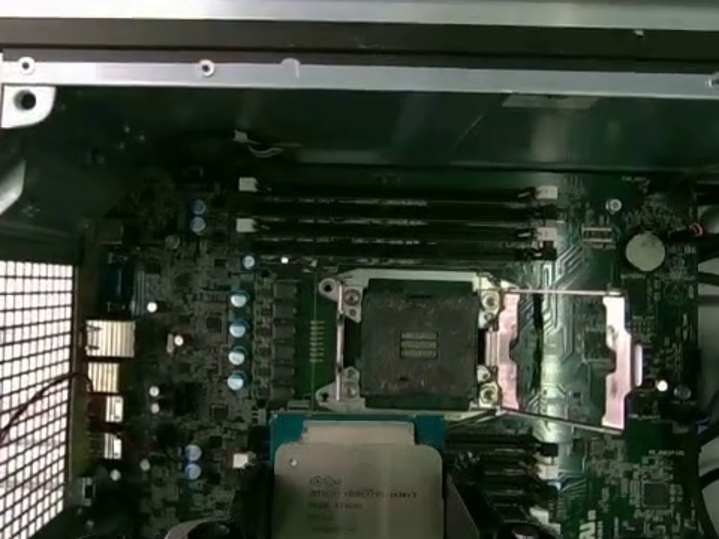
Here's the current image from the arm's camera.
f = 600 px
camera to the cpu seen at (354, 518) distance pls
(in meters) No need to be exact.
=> 0.15 meters
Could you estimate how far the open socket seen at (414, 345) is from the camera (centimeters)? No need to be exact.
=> 30 centimeters
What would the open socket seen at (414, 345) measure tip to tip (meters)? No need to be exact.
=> 0.14 meters
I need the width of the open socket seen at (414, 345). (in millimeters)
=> 71 millimeters
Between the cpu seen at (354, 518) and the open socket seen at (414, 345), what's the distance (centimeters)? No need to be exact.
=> 16 centimeters
